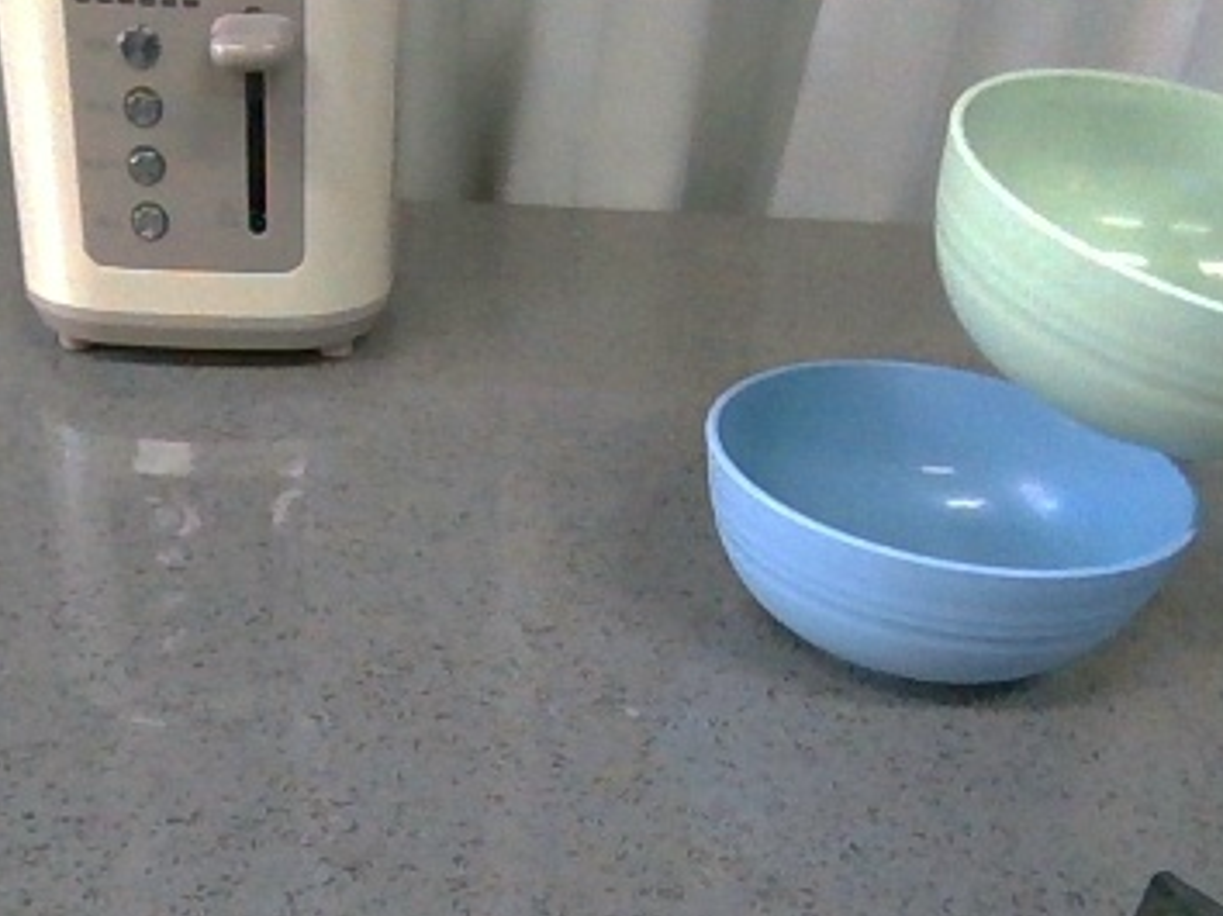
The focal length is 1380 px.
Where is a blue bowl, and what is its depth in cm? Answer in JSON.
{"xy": [920, 516], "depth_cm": 44.1}
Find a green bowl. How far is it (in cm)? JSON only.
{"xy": [1107, 212], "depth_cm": 39.1}
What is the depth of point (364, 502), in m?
0.47
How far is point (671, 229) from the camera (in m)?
0.76
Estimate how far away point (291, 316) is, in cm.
54.7
